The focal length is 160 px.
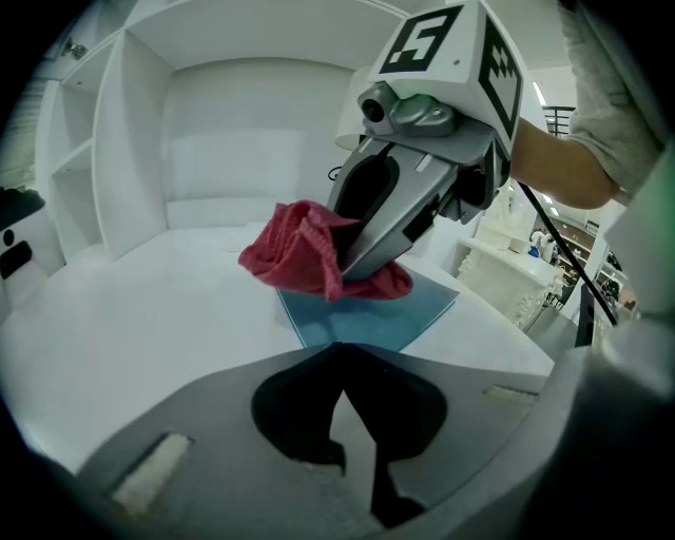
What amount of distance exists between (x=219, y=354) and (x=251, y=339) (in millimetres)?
28

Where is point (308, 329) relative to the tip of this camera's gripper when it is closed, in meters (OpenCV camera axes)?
(-0.034, 0.000, 0.020)

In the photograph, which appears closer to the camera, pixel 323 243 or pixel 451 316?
pixel 323 243

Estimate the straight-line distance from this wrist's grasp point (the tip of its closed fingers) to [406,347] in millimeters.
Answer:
57

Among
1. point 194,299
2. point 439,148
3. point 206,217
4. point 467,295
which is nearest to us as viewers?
point 439,148

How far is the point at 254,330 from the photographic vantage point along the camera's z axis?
0.124 meters

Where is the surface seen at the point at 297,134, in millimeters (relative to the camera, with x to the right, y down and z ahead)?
(-112, -369, 358)

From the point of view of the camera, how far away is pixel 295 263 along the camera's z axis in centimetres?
10.0

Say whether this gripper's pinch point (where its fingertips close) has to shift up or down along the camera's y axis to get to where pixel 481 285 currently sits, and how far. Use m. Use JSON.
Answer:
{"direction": "down", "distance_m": 0.083}

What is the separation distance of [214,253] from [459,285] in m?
0.443

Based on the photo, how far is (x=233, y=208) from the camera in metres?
0.381

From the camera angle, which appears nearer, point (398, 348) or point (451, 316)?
point (398, 348)

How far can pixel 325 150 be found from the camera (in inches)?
15.63

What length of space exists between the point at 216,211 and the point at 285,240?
42.9 cm

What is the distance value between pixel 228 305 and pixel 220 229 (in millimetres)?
320

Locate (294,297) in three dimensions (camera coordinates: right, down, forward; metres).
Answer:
(-0.046, 0.032, 0.163)

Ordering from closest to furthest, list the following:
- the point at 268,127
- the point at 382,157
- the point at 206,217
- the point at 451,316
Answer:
the point at 382,157, the point at 451,316, the point at 268,127, the point at 206,217

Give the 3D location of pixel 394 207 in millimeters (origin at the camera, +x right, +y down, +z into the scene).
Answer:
(38, -41, 101)

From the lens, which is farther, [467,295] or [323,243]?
[467,295]

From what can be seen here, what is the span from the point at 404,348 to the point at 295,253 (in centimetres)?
11.8

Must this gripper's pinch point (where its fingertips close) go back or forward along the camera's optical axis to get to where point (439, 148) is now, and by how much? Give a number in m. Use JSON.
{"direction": "back", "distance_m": 0.027}

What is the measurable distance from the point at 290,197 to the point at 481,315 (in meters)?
0.503

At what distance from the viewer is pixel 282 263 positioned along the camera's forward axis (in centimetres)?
9.9

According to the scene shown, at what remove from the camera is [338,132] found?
0.263 m

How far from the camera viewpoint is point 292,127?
0.344 m

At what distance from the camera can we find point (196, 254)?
22.9cm

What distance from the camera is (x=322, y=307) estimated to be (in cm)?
15.6
